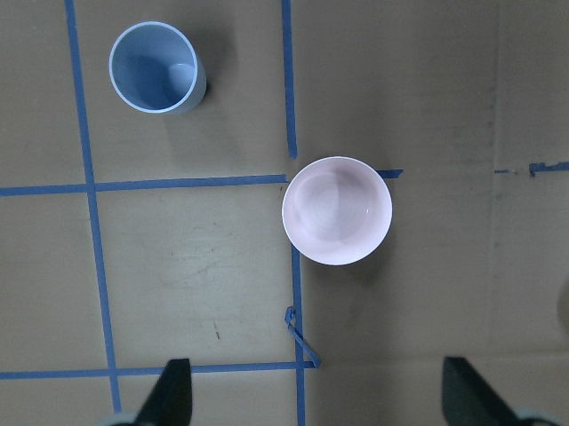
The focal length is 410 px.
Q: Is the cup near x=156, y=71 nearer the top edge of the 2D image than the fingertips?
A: yes
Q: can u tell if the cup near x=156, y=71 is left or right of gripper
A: left
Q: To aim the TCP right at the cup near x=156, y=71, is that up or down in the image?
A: up
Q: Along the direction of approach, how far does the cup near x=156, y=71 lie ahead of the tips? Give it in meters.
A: 0.310 meters
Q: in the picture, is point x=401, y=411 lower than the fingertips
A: yes
